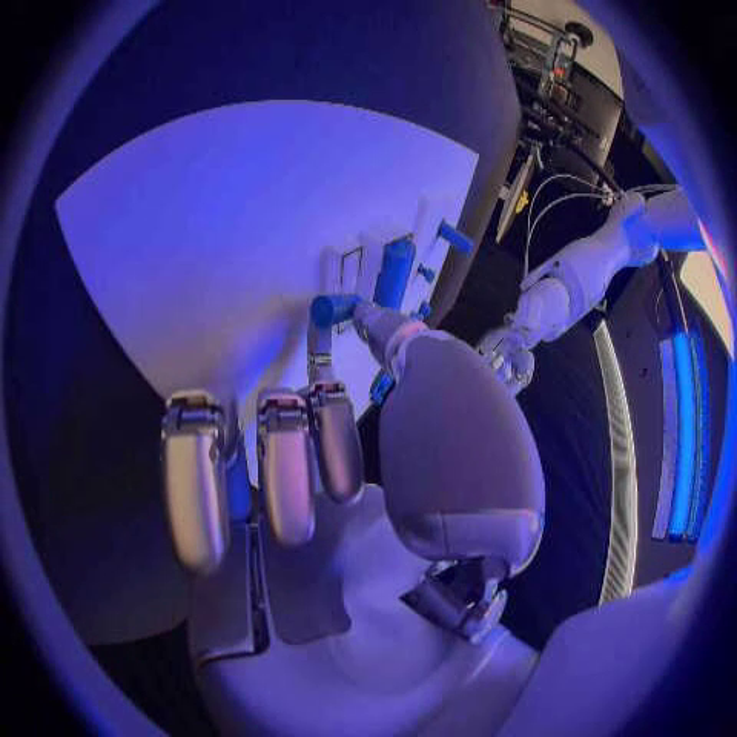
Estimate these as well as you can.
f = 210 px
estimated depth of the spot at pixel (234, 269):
3.2 in
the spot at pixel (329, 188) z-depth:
3.8 in
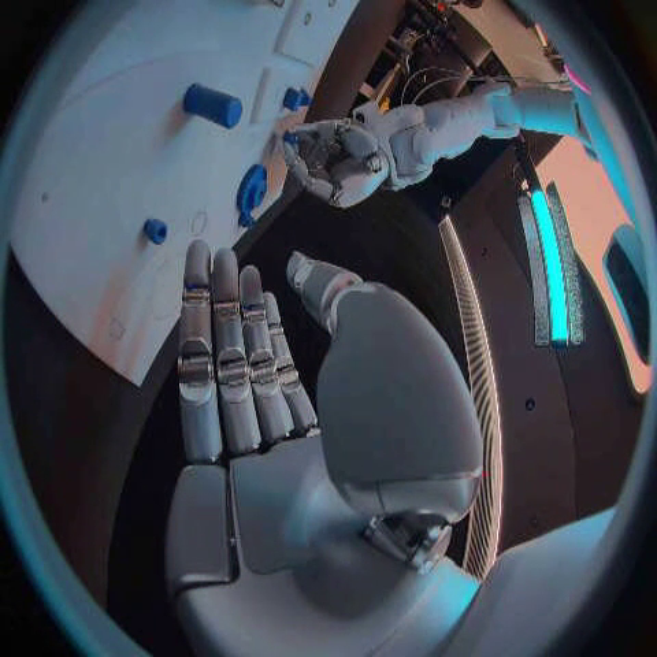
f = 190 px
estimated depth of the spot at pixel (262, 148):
8.0 in
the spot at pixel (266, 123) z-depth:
6.8 in
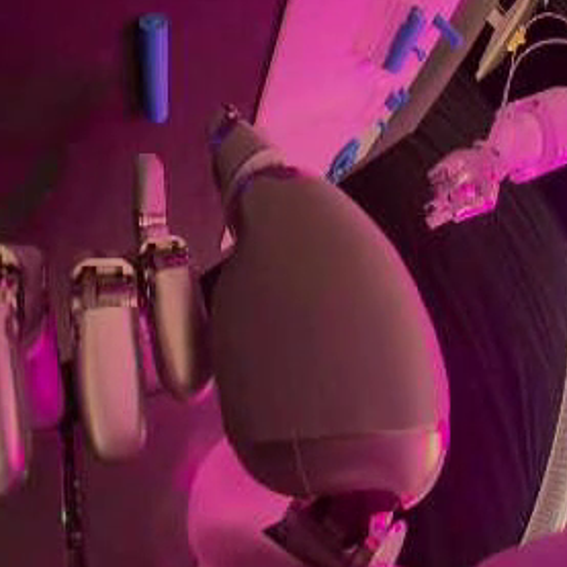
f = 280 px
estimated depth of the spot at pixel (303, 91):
9.3 in
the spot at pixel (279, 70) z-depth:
7.5 in
